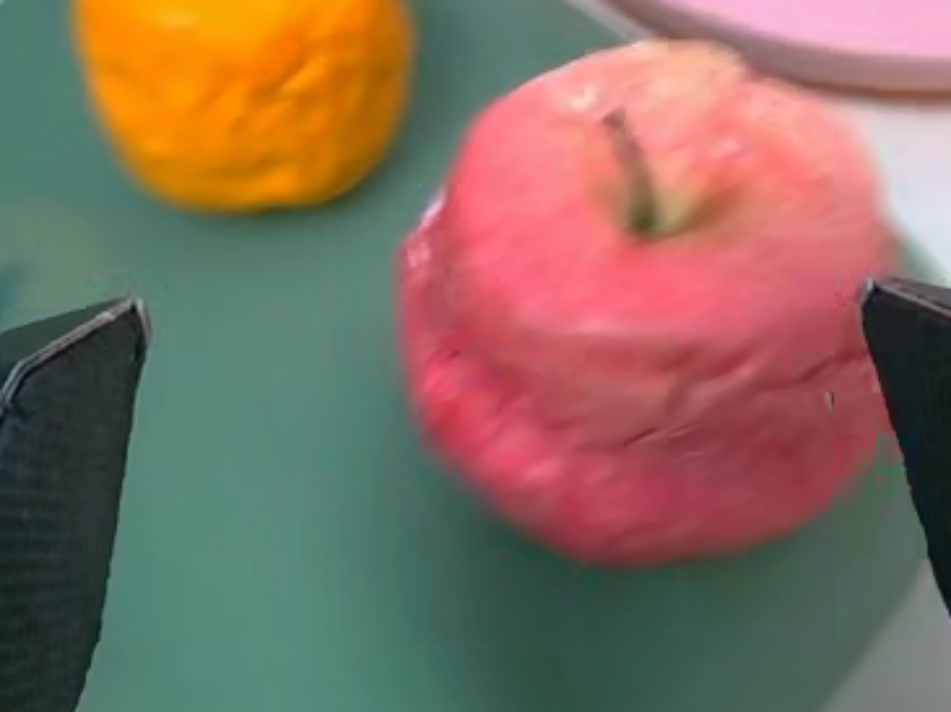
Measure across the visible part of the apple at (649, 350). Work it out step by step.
Real size ≈ 7.8 cm
Edges: (649, 42), (649, 562)
Apparent size = 562 − 42 = 520 px
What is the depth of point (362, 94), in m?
0.205
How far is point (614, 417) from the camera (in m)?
0.136
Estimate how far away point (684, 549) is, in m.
0.150
